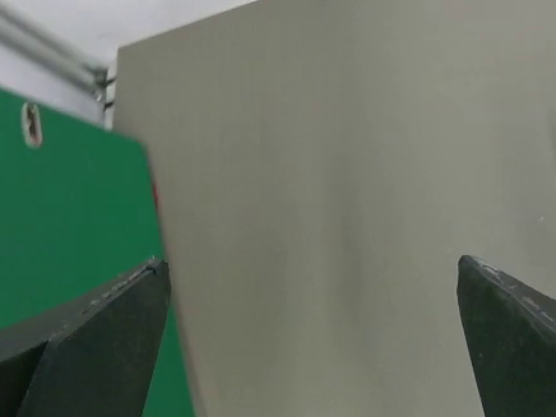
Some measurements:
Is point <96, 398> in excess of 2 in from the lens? yes
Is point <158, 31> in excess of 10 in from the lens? yes
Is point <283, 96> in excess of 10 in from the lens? yes
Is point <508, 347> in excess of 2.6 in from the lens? yes
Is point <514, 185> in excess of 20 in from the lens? no
